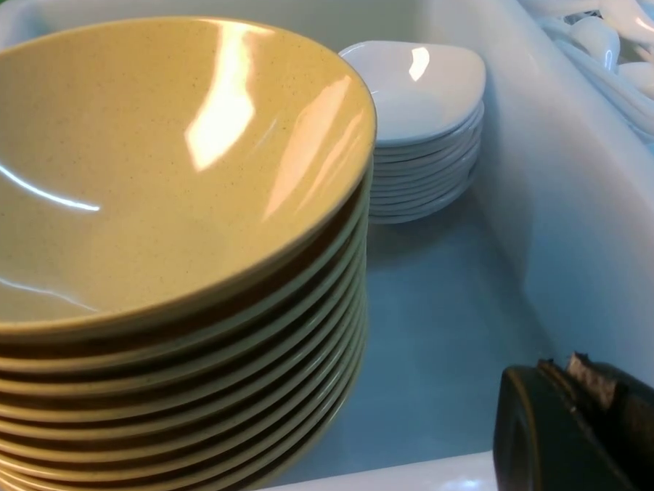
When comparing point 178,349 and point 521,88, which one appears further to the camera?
point 521,88

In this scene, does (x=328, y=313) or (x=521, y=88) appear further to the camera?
(x=521, y=88)

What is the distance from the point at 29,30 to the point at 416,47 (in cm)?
32.4

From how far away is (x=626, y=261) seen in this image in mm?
337

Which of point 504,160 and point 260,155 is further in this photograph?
point 504,160

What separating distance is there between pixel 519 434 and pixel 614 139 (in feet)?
0.98

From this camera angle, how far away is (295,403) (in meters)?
0.27

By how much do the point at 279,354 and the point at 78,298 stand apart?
126 millimetres

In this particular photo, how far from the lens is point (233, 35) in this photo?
0.35 metres

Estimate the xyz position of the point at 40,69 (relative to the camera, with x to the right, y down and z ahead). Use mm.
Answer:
(-149, -91, 337)

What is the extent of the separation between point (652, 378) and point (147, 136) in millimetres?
287

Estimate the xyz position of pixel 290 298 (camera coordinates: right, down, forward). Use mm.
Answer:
(-13, 19, 236)

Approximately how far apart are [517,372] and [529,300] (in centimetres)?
35.8

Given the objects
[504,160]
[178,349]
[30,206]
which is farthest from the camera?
[504,160]

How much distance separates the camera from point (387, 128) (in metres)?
0.45

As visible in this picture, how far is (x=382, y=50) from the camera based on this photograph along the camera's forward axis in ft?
1.70

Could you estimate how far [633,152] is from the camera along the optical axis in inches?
13.52

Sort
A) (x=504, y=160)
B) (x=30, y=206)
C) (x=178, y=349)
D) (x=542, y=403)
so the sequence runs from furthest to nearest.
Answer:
(x=504, y=160)
(x=30, y=206)
(x=178, y=349)
(x=542, y=403)

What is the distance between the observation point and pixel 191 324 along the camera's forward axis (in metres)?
0.21

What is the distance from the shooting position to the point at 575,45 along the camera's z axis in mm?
550

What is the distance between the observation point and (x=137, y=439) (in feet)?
0.77

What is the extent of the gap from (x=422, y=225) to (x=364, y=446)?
0.19 metres

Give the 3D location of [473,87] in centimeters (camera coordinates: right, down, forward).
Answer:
(10.3, -11.1, 46.7)
